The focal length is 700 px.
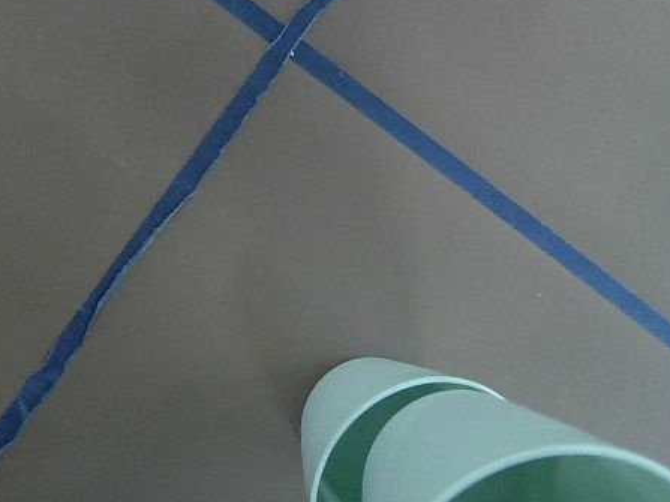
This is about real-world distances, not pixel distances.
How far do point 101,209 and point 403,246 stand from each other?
123 mm

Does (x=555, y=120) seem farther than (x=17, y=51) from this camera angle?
Yes

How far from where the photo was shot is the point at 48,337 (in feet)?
0.877

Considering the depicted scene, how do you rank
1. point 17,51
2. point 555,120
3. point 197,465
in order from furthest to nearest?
point 555,120 > point 197,465 > point 17,51

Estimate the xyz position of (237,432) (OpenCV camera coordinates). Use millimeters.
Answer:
(-39, 73, 284)

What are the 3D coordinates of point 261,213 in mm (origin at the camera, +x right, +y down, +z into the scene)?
(-30, -15, 282)

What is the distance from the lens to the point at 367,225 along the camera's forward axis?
291mm

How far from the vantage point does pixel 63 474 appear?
0.271 m

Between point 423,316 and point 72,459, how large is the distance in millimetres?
151

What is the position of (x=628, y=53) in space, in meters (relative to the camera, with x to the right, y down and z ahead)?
(0.131, -0.089, 0.310)

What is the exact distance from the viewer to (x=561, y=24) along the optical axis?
0.993 feet

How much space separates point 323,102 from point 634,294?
0.542 ft

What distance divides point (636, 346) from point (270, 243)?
0.172 m

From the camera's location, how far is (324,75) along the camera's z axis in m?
0.283

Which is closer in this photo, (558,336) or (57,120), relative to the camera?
(57,120)

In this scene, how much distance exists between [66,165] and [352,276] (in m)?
0.121

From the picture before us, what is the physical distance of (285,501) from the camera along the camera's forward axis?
29.0cm

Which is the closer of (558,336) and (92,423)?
(92,423)

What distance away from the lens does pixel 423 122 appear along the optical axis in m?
0.293

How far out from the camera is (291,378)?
0.944 feet

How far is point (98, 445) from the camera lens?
0.273 metres

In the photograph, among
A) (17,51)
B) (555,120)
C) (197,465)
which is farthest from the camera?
(555,120)

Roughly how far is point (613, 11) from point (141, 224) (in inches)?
8.83
